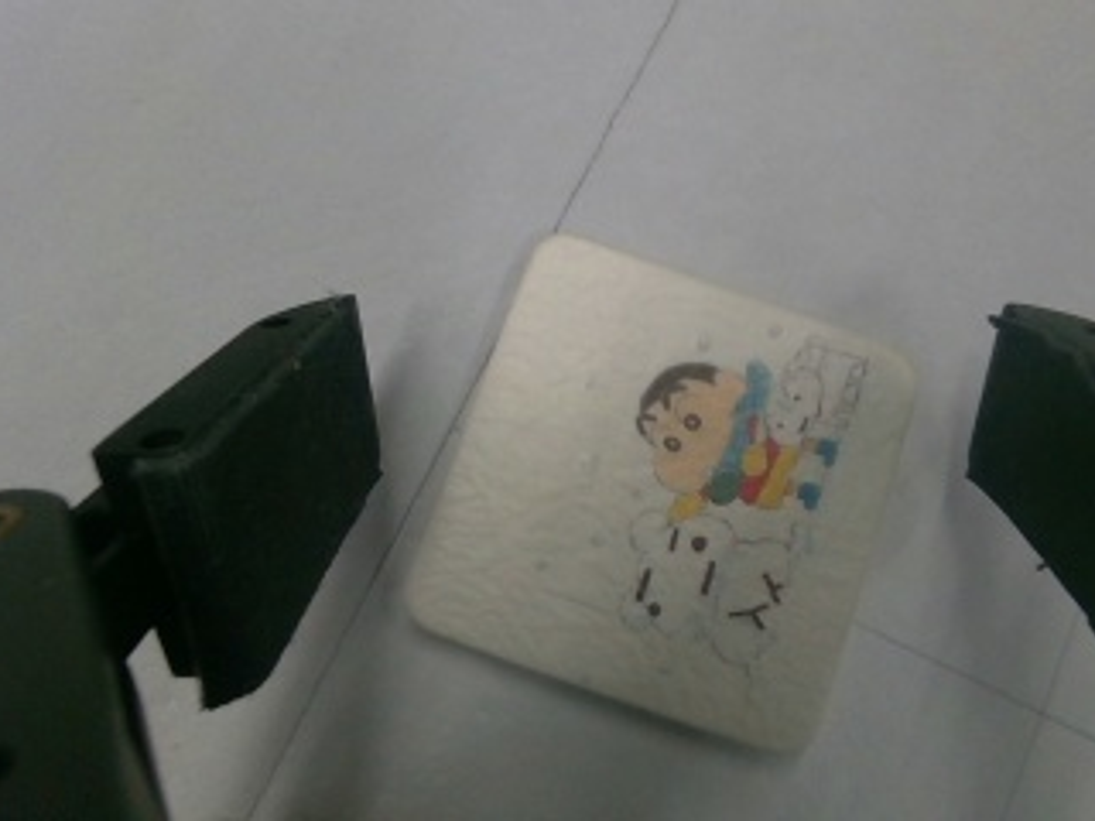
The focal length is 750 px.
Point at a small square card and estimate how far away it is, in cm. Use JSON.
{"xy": [645, 555], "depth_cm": 9.9}
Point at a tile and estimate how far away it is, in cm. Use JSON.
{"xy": [901, 162], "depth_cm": 11.5}
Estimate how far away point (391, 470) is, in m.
0.105
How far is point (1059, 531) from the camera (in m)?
0.081
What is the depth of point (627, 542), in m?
0.099
